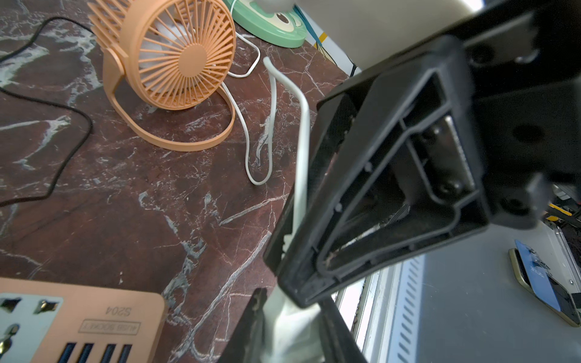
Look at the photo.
<question>Sliding the power strip straight sideways out of the frame, which way is the shorter trip, right or left?
a. left b. right</question>
<answer>a</answer>
<question>Which direction, right or left, do you sweep the power strip to get it closer to the gripper, as the camera sees it?
a. left b. right</question>
<answer>b</answer>
